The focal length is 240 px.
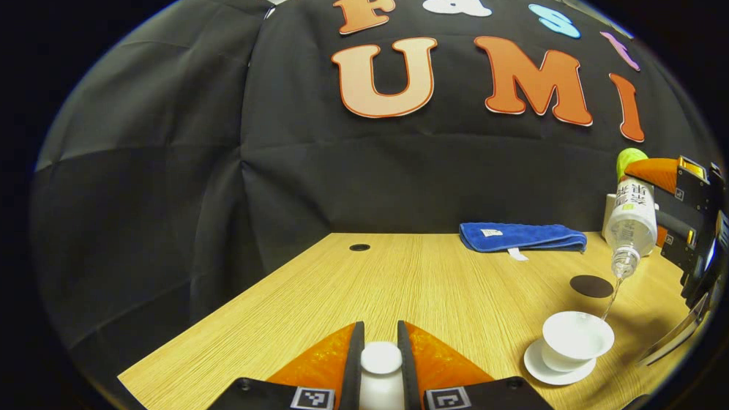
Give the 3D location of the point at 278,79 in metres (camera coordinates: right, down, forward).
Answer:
(-0.303, -0.508, 0.674)

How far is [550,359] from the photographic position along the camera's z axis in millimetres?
116

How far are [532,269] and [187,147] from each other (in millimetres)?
918

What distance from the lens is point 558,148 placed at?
0.509 metres

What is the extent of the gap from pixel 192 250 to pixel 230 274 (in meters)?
0.172

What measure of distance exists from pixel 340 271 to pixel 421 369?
0.439 m

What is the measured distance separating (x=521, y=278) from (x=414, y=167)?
45.9 centimetres

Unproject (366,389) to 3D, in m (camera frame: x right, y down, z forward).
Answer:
(-0.001, 0.098, 0.077)

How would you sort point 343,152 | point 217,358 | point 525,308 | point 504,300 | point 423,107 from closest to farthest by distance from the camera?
1. point 217,358
2. point 525,308
3. point 504,300
4. point 423,107
5. point 343,152

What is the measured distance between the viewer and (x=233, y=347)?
220 mm

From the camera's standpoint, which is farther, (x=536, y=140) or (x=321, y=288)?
(x=536, y=140)

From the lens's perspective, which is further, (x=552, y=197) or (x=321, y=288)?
(x=552, y=197)

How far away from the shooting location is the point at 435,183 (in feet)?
2.246

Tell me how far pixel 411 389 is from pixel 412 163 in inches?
26.38

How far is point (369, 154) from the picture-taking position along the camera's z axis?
2.312ft

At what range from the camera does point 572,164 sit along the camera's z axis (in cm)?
50.6

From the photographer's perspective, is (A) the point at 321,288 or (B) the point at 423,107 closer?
(A) the point at 321,288

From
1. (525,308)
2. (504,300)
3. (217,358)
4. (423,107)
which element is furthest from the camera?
(423,107)

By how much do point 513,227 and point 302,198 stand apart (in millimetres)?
692

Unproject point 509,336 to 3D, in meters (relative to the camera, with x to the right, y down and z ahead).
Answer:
(0.193, 0.193, 0.220)

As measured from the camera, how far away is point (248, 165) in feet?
2.322

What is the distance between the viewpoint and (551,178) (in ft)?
1.796

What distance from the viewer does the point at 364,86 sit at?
0.650 metres
